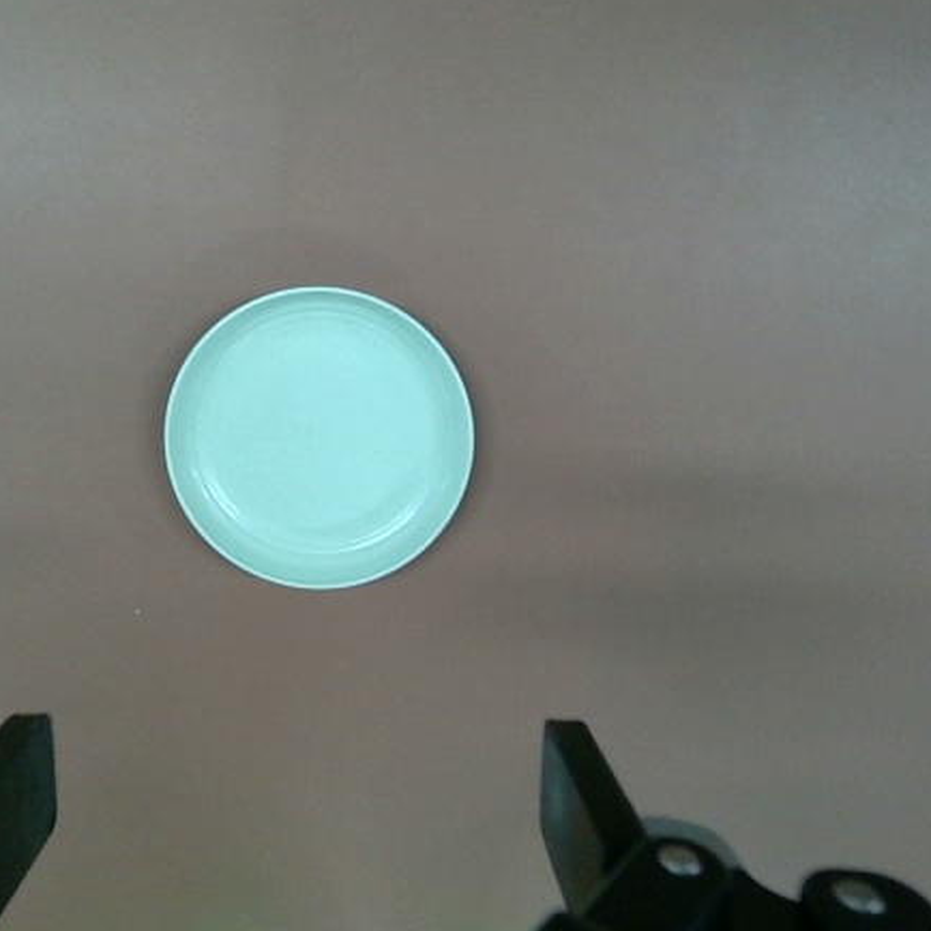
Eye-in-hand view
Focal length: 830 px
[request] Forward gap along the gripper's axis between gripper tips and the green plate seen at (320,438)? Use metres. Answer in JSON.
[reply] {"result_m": 0.395}
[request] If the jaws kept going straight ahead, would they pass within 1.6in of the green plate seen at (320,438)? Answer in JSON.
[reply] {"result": true}
